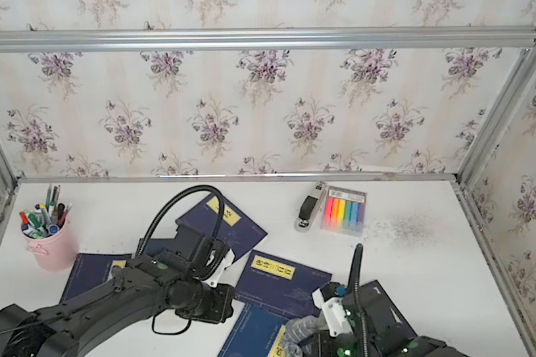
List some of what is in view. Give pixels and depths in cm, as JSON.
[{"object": "grey black stapler", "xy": [308, 213], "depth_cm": 109.9}, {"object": "clear box of highlighters", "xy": [344, 210], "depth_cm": 115.9}]
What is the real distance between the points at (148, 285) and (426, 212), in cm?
81.7
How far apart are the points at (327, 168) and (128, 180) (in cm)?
53.1
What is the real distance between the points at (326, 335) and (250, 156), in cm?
58.5
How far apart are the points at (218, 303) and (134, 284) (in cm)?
22.0
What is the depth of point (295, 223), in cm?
114.3
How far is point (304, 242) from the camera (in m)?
1.112
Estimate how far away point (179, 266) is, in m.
0.722
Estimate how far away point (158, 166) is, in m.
1.256
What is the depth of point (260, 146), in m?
1.225
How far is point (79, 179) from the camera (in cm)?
127.1
